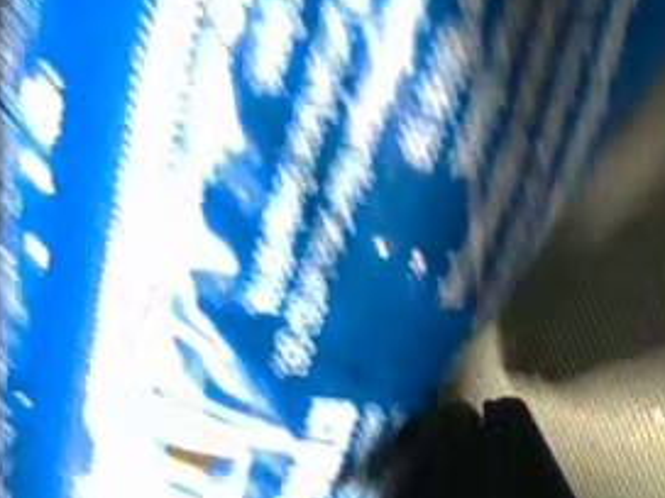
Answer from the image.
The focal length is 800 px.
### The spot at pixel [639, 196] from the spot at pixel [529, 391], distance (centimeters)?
It's about 3 centimeters.

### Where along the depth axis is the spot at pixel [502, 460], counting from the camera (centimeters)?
Its depth is about 8 centimeters.

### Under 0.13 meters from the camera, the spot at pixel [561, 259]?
yes

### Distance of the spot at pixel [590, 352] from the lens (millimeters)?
I'd estimate 99 millimeters.

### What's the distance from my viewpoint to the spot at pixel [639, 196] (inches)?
Somewhere near 3 inches.

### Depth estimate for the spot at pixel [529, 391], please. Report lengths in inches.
Approximately 4 inches.

